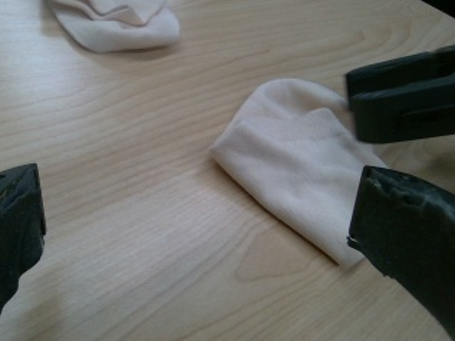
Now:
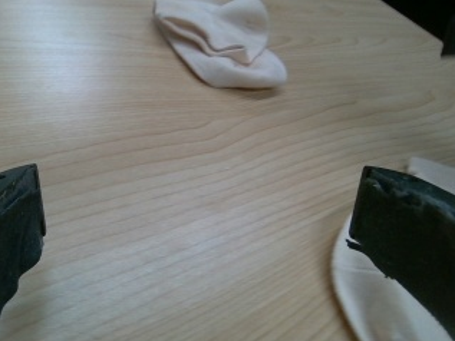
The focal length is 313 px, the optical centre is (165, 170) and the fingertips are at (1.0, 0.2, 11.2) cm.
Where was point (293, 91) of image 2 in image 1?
[194, 46]
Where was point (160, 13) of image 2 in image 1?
out of view
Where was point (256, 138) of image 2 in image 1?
[137, 99]
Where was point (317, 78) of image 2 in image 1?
[227, 31]
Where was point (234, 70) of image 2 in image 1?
[115, 32]
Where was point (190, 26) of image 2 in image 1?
out of view
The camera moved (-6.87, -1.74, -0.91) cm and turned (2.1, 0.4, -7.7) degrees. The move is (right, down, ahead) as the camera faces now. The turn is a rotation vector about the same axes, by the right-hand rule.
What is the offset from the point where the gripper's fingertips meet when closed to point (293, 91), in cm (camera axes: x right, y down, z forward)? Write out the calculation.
Same point in image 1: (194, 46)
Lens distortion: small
Corrected for the turn = (194, 46) rotated by (-2.1, -0.4, 7.7) degrees = (207, 64)
Parallax in x = 207 - 293 = -86 px
Pixels from centre = 207 - 165 = 42 px
Depth = (focal length * move right - pixels from centre * move ahead) / parallax = (313 * (-6.87) - 42 * (-0.91)) / (-86) = (-2150.31 - (-38.22)) / (-86) = -2112.09 / (-86) = 24.6 cm
Right of the camera = (x - centre x) * depth / focal length = (293 - 165) * 24.6 / 313 = 10.1 cm
Down from the camera = (y - centre y) * depth / focal length = (91 - 170) * 24.6 / 313 = -6.2 cm
Offset = (right, down, depth) - fingertips = (10.1, -6.2, 24.6) - (1.0, 0.2, 11.2) = (9.1, -6.4, 13.4) cm
Between the fingers? no
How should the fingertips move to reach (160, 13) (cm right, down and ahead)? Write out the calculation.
Same point in image 1: out of view, so can't triangulate
Estimated depth ~ 22.7 cm
Right of the camera = (x - centre x) * depth / focal length = (160 - 165) * 22.7 / 313 = -0.4 cm
Down from the camera = (y - centre y) * depth / focal length = (13 - 170) * 22.7 / 313 = -11.4 cm
Offset = (right, down, depth) - fingertips = (-0.4, -11.4, 22.7) - (1.0, 0.2, 11.2) = (-1.4, -11.6, 11.5) cm
Between the fingers? no
